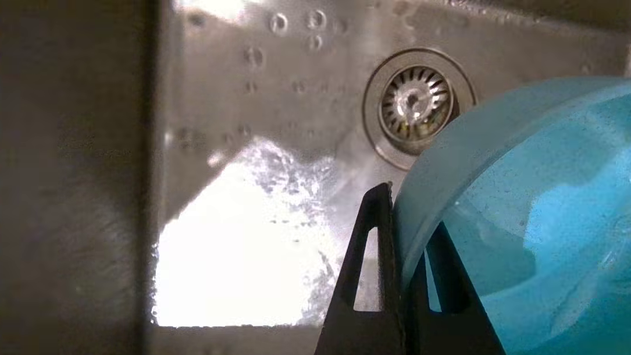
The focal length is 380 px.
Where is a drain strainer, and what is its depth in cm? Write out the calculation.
Pixel: (418, 91)
Edge pixels: (370, 140), (451, 61)
Span in the image = √((451 - 370)² + (140 - 61)²) = 113 px
Physical span ≈ 10.7 cm
Depth = focal length · physical span / span in the image = 380 · 10.7 / 113 = 36.0 cm
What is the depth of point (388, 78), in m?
0.352
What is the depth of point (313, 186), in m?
0.359
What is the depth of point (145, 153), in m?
0.316
